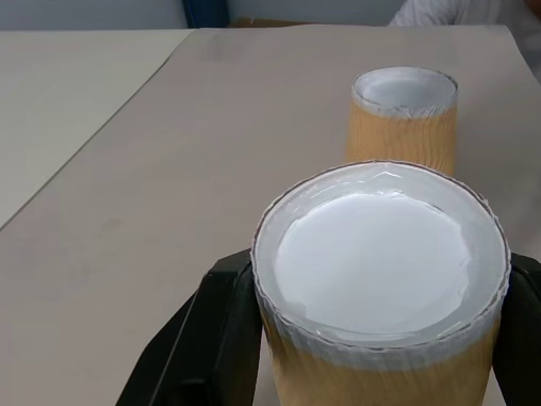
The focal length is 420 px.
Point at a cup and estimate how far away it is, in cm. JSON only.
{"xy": [380, 258], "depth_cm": 8.9}
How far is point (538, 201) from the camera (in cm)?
26.6
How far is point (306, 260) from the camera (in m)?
0.09
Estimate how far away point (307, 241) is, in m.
0.09
